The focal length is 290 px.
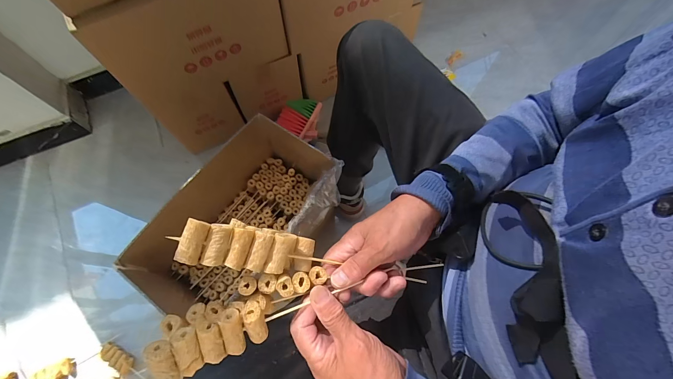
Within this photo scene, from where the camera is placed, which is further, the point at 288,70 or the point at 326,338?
the point at 288,70

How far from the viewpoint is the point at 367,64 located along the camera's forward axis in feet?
1.464

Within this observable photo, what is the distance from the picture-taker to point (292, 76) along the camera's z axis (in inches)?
32.72

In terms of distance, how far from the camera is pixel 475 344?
12.17 inches

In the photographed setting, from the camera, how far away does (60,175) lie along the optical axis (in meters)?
0.893

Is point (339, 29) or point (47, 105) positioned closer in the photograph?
point (339, 29)

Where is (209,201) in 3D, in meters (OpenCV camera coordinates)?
(-0.271, 0.025, 0.622)

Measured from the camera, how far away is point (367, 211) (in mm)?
844

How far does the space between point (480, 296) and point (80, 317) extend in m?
0.957

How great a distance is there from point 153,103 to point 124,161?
1.226ft

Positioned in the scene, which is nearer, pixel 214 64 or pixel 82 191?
pixel 214 64

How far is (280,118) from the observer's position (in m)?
0.895

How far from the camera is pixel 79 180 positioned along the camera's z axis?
893 mm

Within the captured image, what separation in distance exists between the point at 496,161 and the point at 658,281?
0.611ft

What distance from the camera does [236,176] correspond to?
66.8cm

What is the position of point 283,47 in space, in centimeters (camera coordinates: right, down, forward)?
(-13.1, -35.1, 72.5)

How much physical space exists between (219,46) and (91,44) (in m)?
0.219

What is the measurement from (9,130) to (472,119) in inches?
47.04

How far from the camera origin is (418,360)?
1.188 feet

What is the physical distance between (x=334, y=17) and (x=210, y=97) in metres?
0.375

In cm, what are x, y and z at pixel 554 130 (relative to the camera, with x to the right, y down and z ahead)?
(25.4, -6.9, 34.1)

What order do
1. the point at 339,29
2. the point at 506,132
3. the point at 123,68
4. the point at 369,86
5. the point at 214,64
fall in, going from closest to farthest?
the point at 506,132, the point at 369,86, the point at 123,68, the point at 214,64, the point at 339,29

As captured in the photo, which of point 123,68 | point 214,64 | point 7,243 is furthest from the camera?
point 7,243
